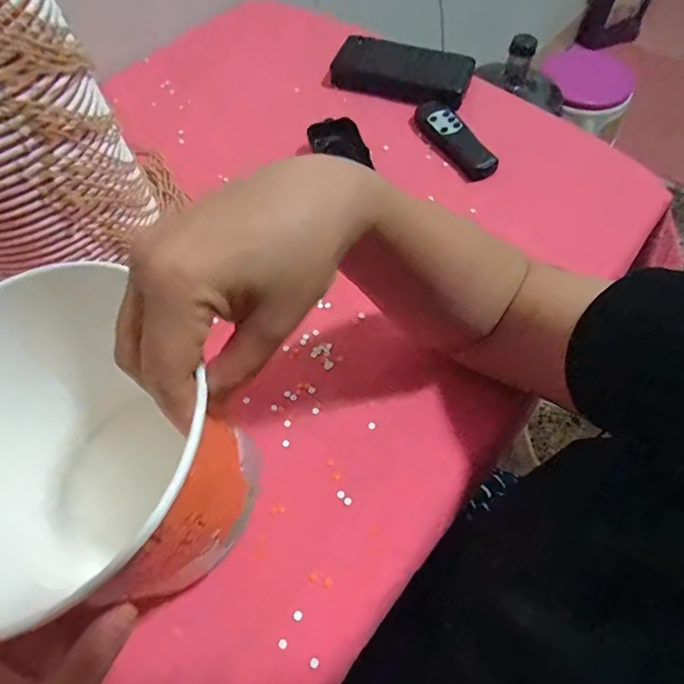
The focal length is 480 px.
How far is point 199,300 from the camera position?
0.164 meters

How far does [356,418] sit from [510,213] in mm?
330

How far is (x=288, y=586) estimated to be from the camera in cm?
31.0

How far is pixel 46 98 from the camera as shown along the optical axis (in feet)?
0.977

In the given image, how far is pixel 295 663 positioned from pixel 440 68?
55.1 centimetres

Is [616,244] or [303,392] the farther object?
[616,244]

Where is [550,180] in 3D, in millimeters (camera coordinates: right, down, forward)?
(215, -167, 494)

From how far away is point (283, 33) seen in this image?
620 millimetres

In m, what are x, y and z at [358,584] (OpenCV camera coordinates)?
(0.011, 0.158, 0.313)

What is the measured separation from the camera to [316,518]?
33.0 cm

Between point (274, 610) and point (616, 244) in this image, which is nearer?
point (274, 610)

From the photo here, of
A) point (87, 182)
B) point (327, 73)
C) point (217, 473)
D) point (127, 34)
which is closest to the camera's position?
point (217, 473)

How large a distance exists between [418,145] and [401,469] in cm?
35.5

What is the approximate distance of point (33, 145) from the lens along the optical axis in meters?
0.306

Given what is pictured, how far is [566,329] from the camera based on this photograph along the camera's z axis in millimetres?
318

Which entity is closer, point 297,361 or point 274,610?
point 274,610

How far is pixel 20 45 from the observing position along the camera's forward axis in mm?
270

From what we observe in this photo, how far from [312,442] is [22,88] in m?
0.291

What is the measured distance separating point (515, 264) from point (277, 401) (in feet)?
0.658

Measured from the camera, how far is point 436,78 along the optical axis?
0.521m

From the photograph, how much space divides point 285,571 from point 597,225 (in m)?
0.460

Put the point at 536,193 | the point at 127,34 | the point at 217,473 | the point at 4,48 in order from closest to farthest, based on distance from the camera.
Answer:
1. the point at 217,473
2. the point at 4,48
3. the point at 536,193
4. the point at 127,34

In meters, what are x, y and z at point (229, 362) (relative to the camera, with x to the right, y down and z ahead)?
(-0.047, 0.009, 0.199)
